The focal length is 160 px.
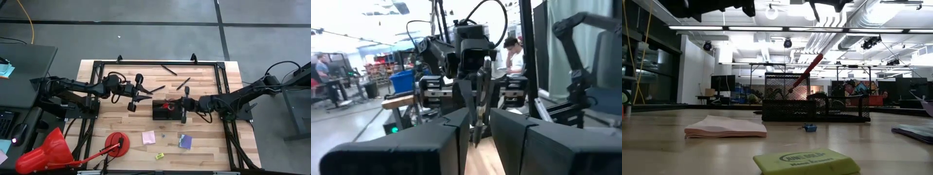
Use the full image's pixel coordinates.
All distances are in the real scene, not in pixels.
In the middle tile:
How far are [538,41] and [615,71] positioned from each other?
1.669 meters

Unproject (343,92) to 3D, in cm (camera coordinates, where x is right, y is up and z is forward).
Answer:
(-367.0, -11.2, 460.2)

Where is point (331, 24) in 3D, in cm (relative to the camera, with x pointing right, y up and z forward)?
(-364.3, 173.0, 416.5)

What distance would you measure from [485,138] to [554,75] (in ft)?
8.525

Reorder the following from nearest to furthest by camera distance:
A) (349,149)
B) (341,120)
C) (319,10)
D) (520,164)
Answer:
(349,149), (520,164), (341,120), (319,10)

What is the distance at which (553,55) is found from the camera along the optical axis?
2690 mm

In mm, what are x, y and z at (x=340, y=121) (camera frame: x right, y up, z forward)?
(-2898, -752, 3550)

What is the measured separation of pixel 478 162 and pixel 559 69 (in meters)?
2.766

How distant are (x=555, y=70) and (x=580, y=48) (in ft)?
1.729

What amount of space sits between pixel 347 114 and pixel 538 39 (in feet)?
15.982

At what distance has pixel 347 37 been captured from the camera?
14.435ft

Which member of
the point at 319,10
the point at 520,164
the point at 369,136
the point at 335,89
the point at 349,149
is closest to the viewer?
the point at 349,149

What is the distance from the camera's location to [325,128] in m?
3.299

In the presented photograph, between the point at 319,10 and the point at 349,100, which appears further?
the point at 349,100

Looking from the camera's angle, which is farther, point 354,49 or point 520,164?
point 354,49

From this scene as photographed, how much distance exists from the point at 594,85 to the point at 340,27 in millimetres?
5733

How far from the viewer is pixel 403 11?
14.582 ft

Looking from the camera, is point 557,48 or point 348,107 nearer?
point 557,48

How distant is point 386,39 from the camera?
4625mm

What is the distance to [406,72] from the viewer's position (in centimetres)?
185.6

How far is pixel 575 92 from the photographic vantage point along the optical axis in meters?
0.710

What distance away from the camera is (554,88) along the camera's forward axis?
2.782m

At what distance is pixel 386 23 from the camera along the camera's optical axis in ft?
14.747
